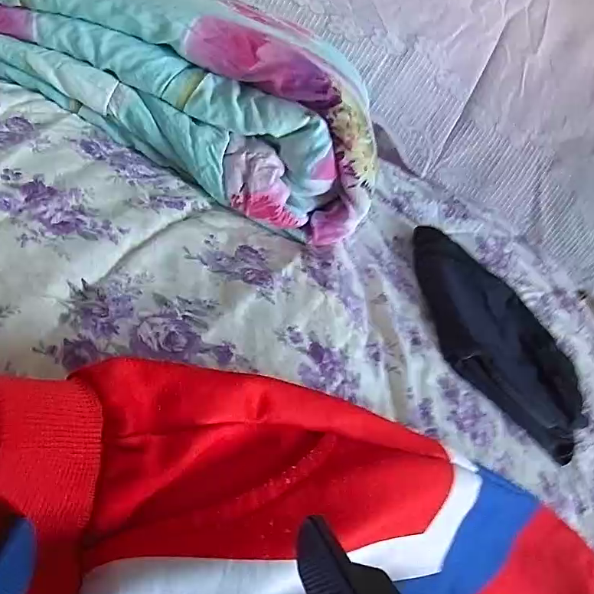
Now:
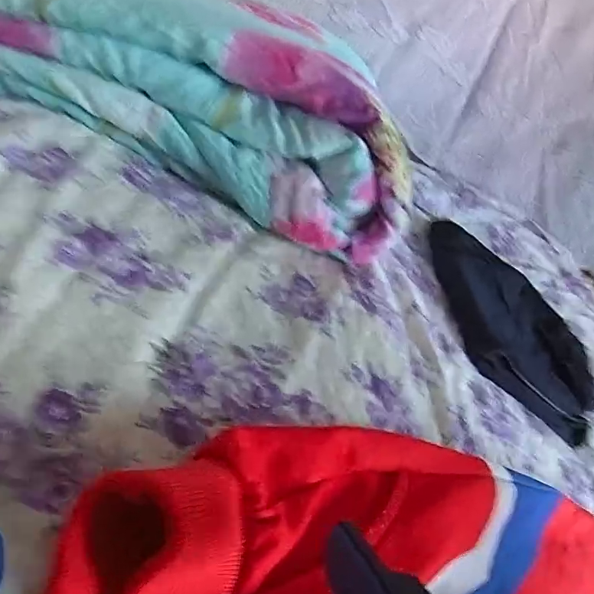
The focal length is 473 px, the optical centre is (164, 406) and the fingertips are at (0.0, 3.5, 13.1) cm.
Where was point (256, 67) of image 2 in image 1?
[218, 49]
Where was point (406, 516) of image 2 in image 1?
[323, 476]
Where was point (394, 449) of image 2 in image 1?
[321, 409]
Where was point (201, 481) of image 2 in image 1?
[53, 395]
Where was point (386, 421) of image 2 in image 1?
[322, 385]
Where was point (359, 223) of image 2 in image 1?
[319, 204]
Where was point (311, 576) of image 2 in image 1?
[186, 518]
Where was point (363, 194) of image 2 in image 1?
[323, 172]
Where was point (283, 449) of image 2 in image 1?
[173, 384]
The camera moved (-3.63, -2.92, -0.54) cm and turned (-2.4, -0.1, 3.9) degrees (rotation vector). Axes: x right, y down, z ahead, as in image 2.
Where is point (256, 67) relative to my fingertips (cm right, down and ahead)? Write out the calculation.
Same point in image 1: (218, 49)
Lens distortion: too large to triangulate
Depth ≈ 22.3 cm
Right of the camera ≈ 5.4 cm
Down from the camera ≈ -20.1 cm
Offset = (right, down, depth) - fingertips = (5.4, -20.1, 22.3) - (0.0, 3.5, 13.1) = (5.4, -23.6, 9.2) cm
Would the fingertips close on that exact spot? no
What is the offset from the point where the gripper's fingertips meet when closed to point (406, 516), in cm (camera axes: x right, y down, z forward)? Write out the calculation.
Same point in image 1: (323, 476)
Lens distortion: too large to triangulate
Depth ≈ 16.3 cm
Right of the camera ≈ 9.4 cm
Down from the camera ≈ 4.3 cm
Offset = (right, down, depth) - fingertips = (9.4, 4.3, 16.3) - (0.0, 3.5, 13.1) = (9.4, 0.8, 3.2) cm
Would the fingertips close on that exact spot? no
